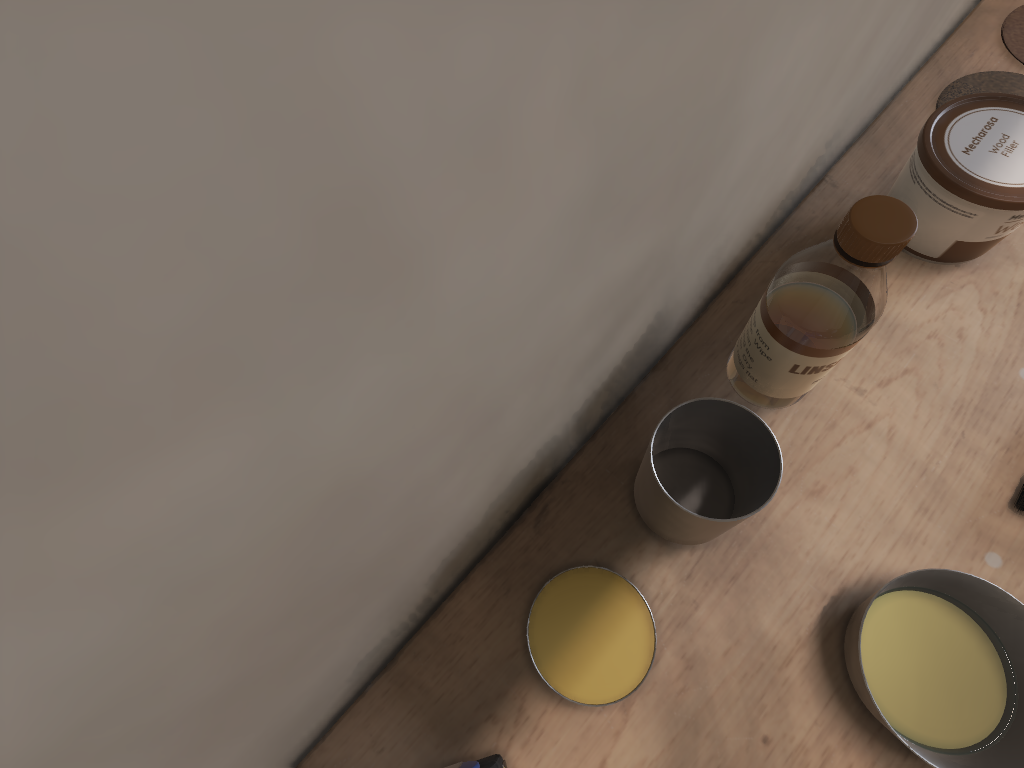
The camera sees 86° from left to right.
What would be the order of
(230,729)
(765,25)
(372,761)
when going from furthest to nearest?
1. (372,761)
2. (230,729)
3. (765,25)

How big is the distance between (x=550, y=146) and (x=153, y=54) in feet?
0.356

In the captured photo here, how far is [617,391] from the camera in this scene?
1.483ft

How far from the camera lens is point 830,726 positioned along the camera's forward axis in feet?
1.222

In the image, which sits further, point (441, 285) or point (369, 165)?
point (441, 285)

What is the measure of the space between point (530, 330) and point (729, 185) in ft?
0.592

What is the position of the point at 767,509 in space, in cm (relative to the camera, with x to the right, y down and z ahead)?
(20.1, 9.9, 43.2)

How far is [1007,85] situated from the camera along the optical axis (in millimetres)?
567

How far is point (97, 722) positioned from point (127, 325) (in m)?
0.148

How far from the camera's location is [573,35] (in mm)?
140

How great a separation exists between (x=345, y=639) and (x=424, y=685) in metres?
0.133

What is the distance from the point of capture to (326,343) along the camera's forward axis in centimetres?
14.1

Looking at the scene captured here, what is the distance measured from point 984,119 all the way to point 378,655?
630mm

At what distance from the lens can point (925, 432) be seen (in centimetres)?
44.2

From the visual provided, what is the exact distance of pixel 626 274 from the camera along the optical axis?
0.286 m

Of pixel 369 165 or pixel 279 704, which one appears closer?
pixel 369 165

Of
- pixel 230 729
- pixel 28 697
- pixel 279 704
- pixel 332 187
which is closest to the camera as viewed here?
pixel 332 187

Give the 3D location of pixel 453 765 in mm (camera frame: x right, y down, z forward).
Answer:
(-39, 258, 371)

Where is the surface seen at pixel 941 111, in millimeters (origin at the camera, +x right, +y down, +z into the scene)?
(353, -224, 451)

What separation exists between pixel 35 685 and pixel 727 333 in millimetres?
491

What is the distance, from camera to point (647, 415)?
47.3 centimetres

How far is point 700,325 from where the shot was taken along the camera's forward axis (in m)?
0.501

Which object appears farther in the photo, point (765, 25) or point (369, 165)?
point (765, 25)
